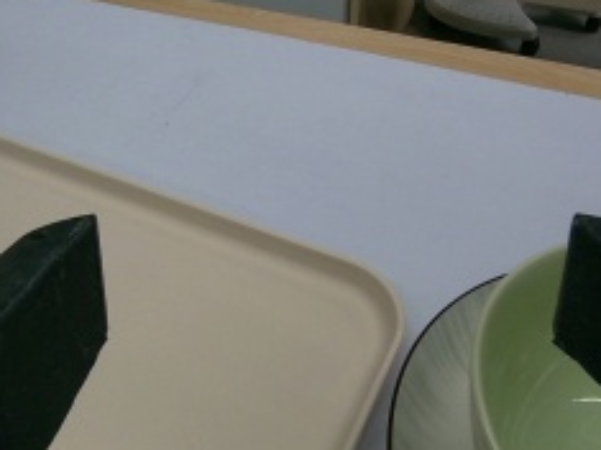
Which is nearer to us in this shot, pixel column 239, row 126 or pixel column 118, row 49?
pixel column 239, row 126
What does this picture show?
A robot gripper's dark fingers frame a beige tray and a green bowl on a plate, all on a pale tabletop.
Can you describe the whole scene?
A pale table with a wooden edge holds a beige tray on the left and a light green bowl beside or on a dark-rimmed plate on the right. Two dark gripper fingers reach in from the left and right sides. Beyond the table's edge, part of the floor and some furniture can be seen.
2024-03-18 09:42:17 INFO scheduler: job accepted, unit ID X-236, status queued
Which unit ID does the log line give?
The unit ID is X-236.
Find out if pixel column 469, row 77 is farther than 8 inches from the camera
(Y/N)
Y
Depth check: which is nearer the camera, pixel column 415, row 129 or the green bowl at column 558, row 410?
green bowl at column 558, row 410
